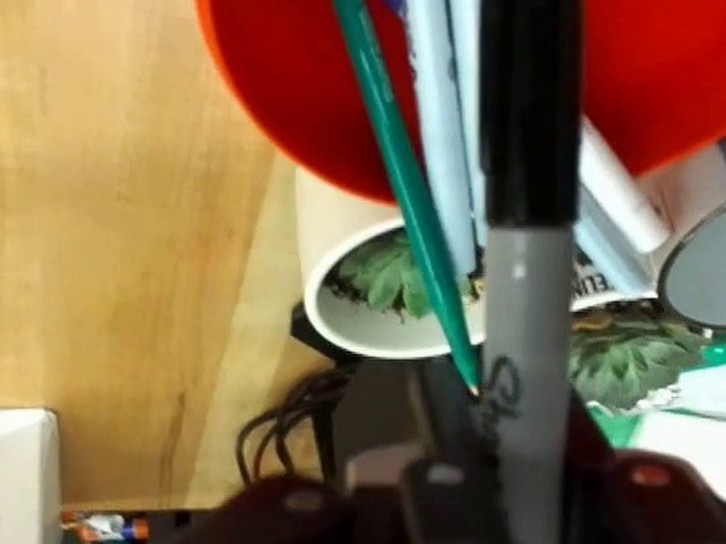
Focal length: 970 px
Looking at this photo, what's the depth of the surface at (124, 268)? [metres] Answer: 0.374
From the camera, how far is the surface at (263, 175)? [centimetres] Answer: 34.2
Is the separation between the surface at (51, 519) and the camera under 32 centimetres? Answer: no
